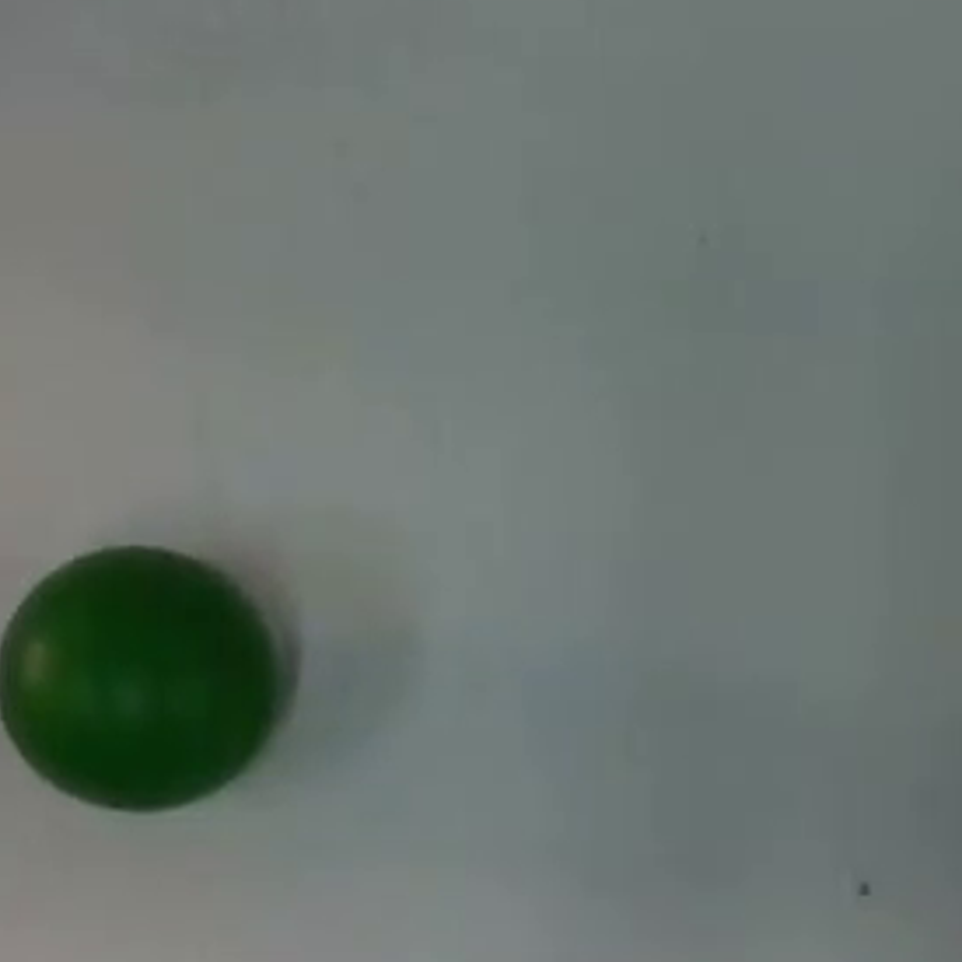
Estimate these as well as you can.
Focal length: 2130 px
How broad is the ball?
Approximately 44mm
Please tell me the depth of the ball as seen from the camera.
Approximately 345mm
